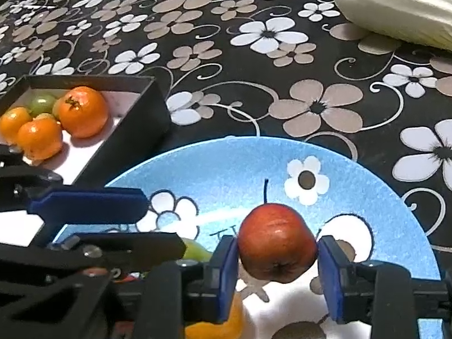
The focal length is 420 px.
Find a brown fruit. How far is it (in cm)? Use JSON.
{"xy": [279, 248], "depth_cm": 13.7}
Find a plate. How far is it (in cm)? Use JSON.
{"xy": [200, 189], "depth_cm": 24.7}
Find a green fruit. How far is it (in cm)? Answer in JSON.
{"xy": [41, 103], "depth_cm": 34.0}
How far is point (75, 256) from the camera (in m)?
0.13
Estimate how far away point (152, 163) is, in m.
0.24
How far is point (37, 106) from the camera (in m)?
0.34
